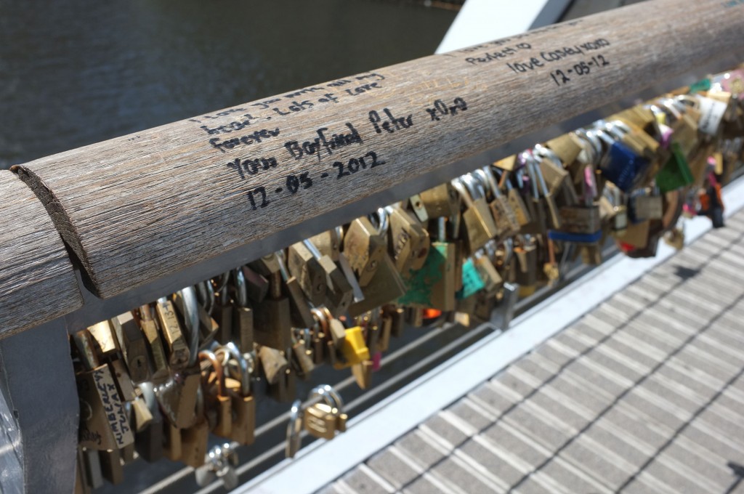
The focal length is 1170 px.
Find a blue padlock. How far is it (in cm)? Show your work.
Pixel: (620, 162)
Endpoints: (597, 128), (633, 184)
Size in pixels = sqrt((633 - 597)^2 + (184 - 128)^2) = 67 px
True size ≈ 6.0 cm
Distance = focal length * true size / size in pixels = 1170 * 6.0 / 67 = 104.8 cm
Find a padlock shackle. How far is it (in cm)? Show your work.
Pixel: (190, 321)
Endpoints: (187, 286), (194, 363)
Size in pixels = sqrt((194 - 187)^2 + (363 - 286)^2) = 77 px
True size ≈ 4.9 cm
Distance = focal length * true size / size in pixels = 1170 * 4.9 / 77 = 74.5 cm
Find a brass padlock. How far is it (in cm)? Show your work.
Pixel: (99, 401)
Endpoints: (82, 331), (110, 449)
Size in pixels = sqrt((110 - 82)^2 + (449 - 331)^2) = 121 px
True size ≈ 7.6 cm
Distance = focal length * true size / size in pixels = 1170 * 7.6 / 121 = 73.5 cm
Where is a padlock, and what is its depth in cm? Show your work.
Pixel: (188, 376)
Endpoints: (178, 427), (189, 287)
Size in pixels = sqrt((189 - 178)^2 + (427 - 287)^2) = 140 px
True size ≈ 9.9 cm
Distance = focal length * true size / size in pixels = 1170 * 9.9 / 140 = 82.7 cm
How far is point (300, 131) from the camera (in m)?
0.663
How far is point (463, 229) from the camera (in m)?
0.920
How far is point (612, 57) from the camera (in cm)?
85.0
